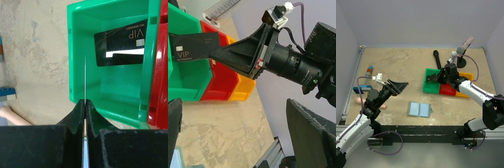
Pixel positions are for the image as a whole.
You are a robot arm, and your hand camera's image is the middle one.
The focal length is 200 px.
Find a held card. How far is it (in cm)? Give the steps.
Position in the image: (192, 48)
Opposite edges: (194, 33), (196, 60)
Apparent size = sqrt((196 - 194)**2 + (60 - 33)**2) = 27 px
Real size ~ 5.1 cm
Depth = focal length * real size / apparent size = 200 * 5.1 / 27 = 37.8 cm
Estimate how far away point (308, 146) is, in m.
0.099
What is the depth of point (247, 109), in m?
0.699
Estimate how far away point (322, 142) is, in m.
0.082
